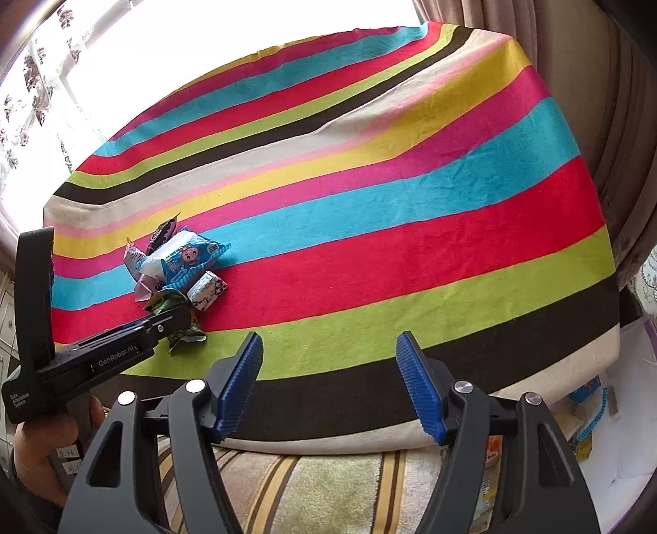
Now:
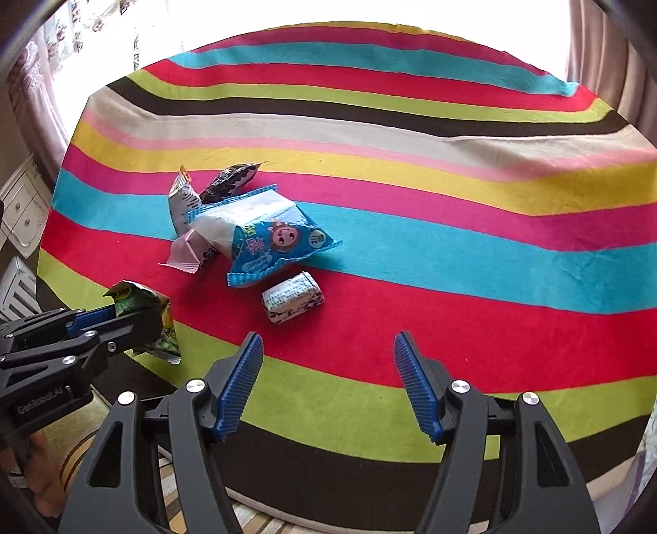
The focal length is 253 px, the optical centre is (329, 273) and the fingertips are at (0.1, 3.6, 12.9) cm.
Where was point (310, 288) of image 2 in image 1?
[210, 279]
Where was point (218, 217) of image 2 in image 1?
[152, 259]
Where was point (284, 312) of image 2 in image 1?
[203, 300]
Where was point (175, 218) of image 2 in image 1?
[133, 274]
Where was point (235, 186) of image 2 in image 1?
[165, 238]
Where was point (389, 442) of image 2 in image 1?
[285, 362]
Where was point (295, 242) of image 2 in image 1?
[197, 255]
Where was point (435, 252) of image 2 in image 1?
[302, 222]
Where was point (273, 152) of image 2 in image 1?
[188, 203]
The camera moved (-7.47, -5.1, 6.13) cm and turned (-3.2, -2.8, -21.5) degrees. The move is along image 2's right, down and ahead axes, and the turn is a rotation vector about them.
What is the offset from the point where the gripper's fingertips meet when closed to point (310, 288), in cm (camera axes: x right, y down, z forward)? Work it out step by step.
In image 1: (210, 279)
Lens distortion: too large to triangulate
Depth ~ 14.4 cm
Right of the camera = (x - centre x) * depth / focal length = (310 - 329) * 14.4 / 253 = -1.1 cm
Down from the camera = (y - centre y) * depth / focal length = (288 - 273) * 14.4 / 253 = 0.9 cm
From the fingertips = (right, down, depth) - fingertips = (-1.1, 0.9, 14.4) - (0.1, 3.6, 12.9) = (-1.2, -2.7, 1.5) cm
If I closed now, would that point be between the fingertips? no
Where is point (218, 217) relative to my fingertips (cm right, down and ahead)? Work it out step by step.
In image 1: (152, 259)
Lens distortion: too large to triangulate
Depth ~ 14.9 cm
Right of the camera ~ -7.1 cm
Down from the camera ~ -3.6 cm
From the fingertips = (right, down, depth) - fingertips = (-7.1, -3.6, 14.9) - (0.1, 3.6, 12.9) = (-7.2, -7.2, 2.0) cm
If I closed now, would that point be between the fingertips? no
